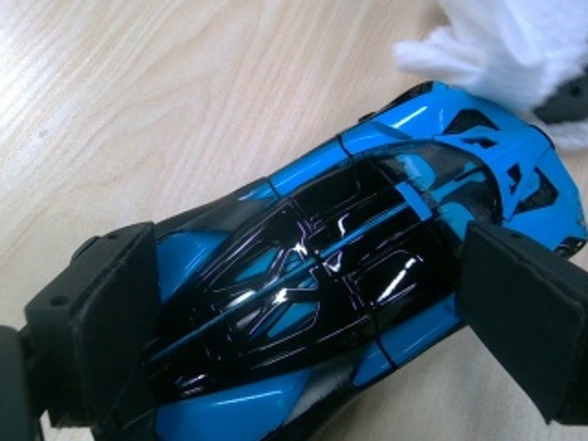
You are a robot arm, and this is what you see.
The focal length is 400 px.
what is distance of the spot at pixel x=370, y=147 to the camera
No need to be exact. 12 cm
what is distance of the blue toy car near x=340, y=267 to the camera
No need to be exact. 10 cm
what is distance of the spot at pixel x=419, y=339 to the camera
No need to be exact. 10 cm
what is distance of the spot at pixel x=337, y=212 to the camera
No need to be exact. 10 cm
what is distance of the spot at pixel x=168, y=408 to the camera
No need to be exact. 9 cm
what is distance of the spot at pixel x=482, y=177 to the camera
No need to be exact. 12 cm
